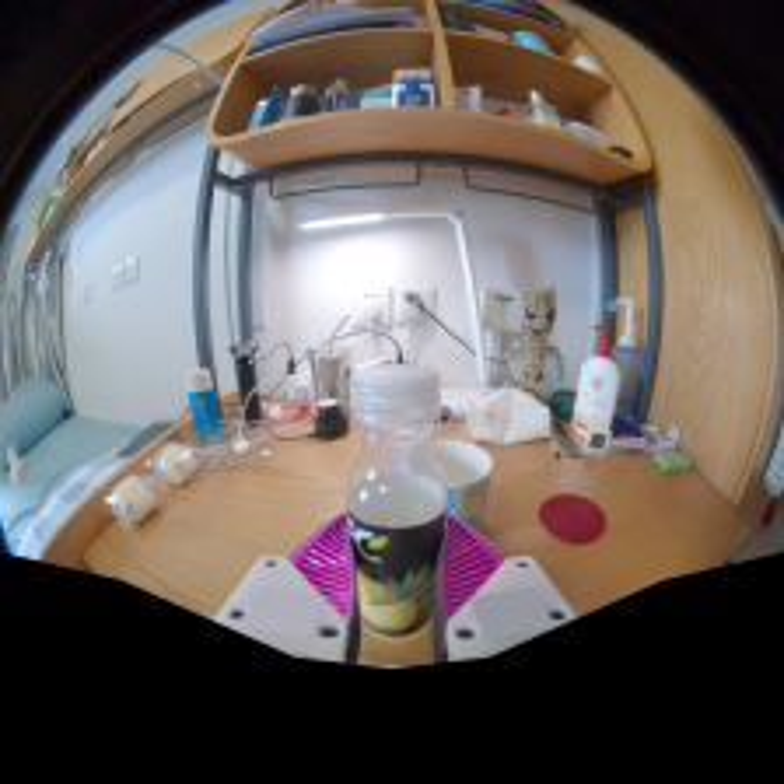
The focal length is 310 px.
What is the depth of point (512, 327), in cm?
58.8
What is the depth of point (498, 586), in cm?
7.8
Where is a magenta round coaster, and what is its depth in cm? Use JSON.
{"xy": [568, 519], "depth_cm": 27.5}
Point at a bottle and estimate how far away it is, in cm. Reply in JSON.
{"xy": [397, 516], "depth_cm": 10.2}
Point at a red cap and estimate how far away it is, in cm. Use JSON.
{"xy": [603, 348], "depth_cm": 41.2}
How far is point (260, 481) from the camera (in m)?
0.364
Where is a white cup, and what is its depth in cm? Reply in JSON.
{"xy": [467, 470], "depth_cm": 29.8}
